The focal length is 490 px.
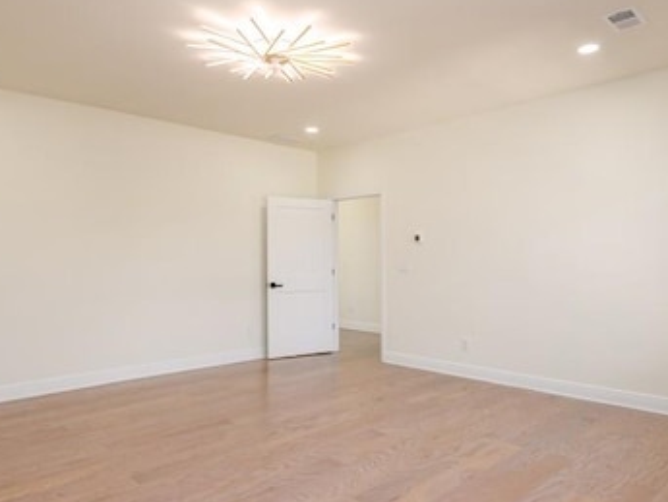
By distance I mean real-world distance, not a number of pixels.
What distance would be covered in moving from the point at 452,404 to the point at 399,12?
121 inches

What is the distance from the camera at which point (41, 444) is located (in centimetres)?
352

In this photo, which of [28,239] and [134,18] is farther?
[28,239]

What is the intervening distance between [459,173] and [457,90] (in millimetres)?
1078

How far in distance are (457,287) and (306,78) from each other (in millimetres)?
2640

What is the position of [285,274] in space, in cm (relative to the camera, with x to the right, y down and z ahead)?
(-58, 31, 637)

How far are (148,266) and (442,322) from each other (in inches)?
129

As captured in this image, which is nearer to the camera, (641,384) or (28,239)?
(641,384)

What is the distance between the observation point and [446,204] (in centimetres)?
537

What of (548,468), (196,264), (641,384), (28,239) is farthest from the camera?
(196,264)

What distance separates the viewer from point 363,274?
28.1 ft

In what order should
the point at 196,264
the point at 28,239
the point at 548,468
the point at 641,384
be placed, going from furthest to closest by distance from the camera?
the point at 196,264, the point at 28,239, the point at 641,384, the point at 548,468

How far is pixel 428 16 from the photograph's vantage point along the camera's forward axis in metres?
3.06

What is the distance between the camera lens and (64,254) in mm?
4990

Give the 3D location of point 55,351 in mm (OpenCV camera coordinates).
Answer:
(-2623, 968, 4906)

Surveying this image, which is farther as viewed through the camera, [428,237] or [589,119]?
[428,237]

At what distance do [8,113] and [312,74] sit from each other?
111 inches

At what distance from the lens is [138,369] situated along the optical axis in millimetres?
5392

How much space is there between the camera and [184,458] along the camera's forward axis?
3.18m

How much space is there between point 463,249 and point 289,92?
2.37 meters

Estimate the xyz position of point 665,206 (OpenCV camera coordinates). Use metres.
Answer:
(2.67, -0.36, 3.74)

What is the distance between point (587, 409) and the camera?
3.88 metres

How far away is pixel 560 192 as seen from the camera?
4395 mm
